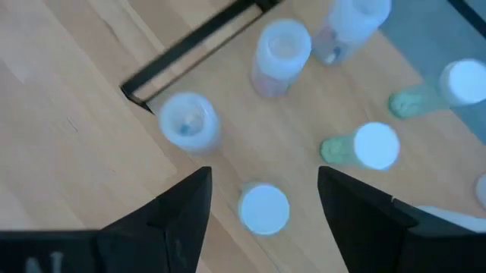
1. If the image were flipped horizontally, which would be further left, the small translucent white bottle at [282, 53] or the white cap at [377, 142]?
the white cap
2. Would the white cap at [377, 142] be right of centre in a horizontally flipped copy of this image?
no
3. Turn the image a quarter turn counterclockwise. Which of the white cap at [377, 142] or the small translucent white bottle at [282, 53] would then be further right?
the white cap
